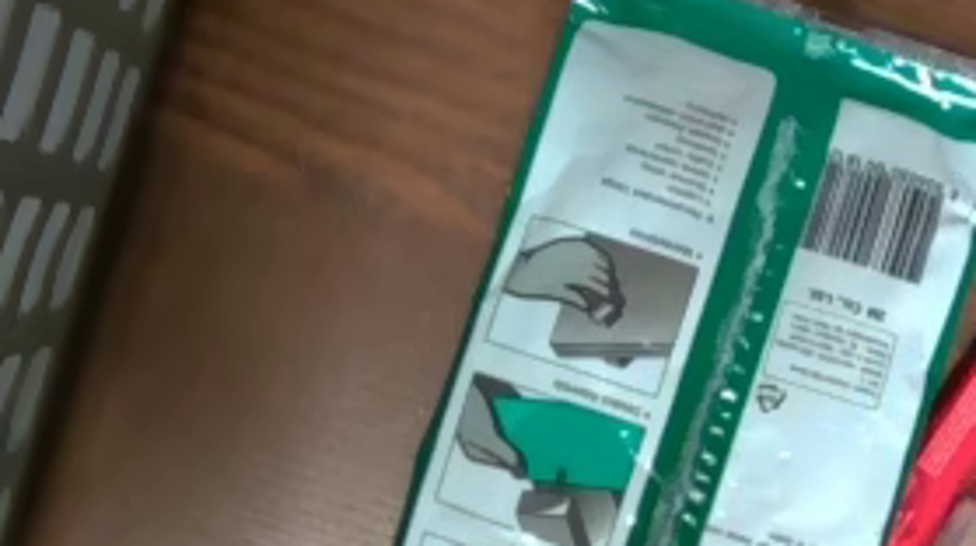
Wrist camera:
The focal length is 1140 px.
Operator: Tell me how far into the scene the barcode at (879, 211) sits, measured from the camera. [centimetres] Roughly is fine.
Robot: 33 cm
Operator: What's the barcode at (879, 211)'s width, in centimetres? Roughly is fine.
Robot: 4 cm
